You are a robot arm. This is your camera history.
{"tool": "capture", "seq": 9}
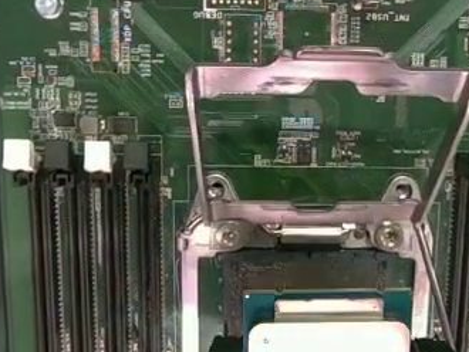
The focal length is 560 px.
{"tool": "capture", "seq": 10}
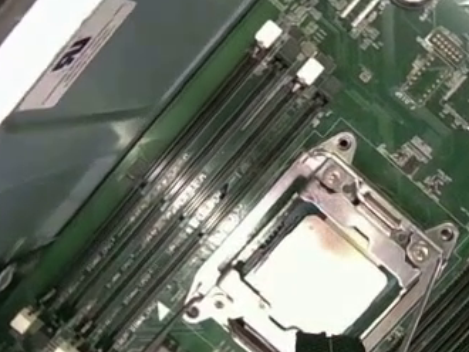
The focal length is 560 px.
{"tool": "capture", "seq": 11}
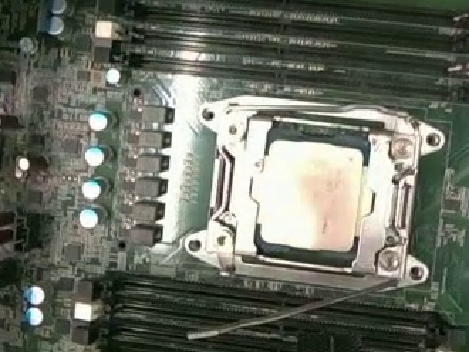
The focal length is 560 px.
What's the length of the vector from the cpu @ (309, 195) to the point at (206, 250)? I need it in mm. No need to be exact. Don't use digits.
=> Fifty millimetres.
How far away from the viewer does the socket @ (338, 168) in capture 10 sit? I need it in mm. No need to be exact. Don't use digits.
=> Two hundred twenty millimetres.
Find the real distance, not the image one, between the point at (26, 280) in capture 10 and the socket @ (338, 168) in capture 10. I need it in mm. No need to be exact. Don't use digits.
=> One hundred forty millimetres.
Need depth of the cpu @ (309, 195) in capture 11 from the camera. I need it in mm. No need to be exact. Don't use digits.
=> Two hundred thirty millimetres.
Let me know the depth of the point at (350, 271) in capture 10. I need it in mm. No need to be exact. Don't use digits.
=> Two hundred twenty-four millimetres.
